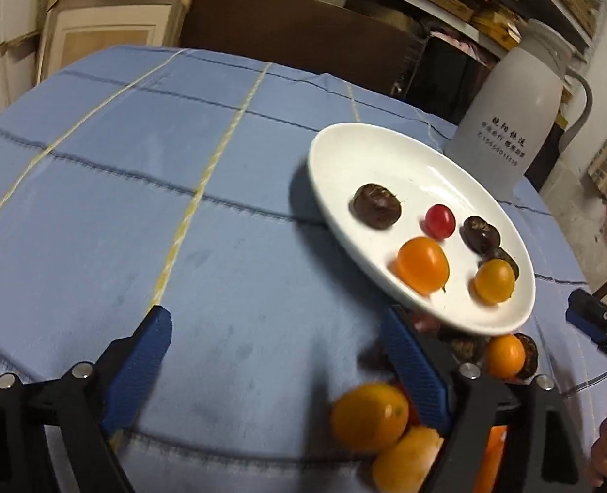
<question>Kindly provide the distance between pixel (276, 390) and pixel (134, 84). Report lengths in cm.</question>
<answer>38.6 centimeters.</answer>
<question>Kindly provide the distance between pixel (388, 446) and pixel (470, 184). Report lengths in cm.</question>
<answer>32.1 centimeters.</answer>
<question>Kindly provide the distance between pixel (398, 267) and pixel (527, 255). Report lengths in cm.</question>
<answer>18.7 centimeters.</answer>
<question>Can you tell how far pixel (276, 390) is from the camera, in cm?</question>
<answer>14.2 centimeters.</answer>
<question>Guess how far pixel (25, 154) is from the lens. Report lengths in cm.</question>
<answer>17.1 centimeters.</answer>
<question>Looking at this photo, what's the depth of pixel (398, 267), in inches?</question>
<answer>7.9 inches.</answer>
